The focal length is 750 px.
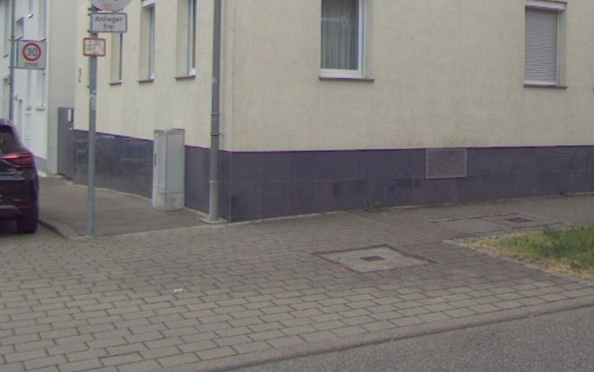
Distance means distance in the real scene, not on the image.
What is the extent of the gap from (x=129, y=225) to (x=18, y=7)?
61.0 feet

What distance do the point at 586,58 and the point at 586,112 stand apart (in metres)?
0.87

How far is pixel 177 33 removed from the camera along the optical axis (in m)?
11.2

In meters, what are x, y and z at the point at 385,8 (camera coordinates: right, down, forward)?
(1.25, -2.39, 10.27)

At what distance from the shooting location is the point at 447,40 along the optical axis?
10848 mm

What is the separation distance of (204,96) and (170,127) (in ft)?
3.59

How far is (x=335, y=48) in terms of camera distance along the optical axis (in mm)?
10604

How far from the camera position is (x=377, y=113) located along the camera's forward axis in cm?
1039

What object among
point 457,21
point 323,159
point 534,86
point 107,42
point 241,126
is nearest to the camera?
point 241,126

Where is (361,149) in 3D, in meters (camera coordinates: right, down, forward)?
(0.90, -0.49, 10.34)

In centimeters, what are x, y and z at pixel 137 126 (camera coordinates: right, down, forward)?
(-271, -99, 1285)

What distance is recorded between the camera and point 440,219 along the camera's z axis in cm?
929

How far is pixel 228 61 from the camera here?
928cm

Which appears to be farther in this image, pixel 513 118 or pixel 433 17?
pixel 513 118

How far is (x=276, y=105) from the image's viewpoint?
964cm

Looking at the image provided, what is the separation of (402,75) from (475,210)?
6.94ft

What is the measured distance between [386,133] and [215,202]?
2589mm

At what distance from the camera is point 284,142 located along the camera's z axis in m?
9.73

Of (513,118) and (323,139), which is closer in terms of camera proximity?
(323,139)

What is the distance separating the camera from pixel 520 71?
1187 cm

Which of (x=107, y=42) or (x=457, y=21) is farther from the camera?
(x=107, y=42)

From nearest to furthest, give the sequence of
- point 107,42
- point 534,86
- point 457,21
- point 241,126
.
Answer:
point 241,126
point 457,21
point 534,86
point 107,42

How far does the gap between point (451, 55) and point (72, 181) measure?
9.26m
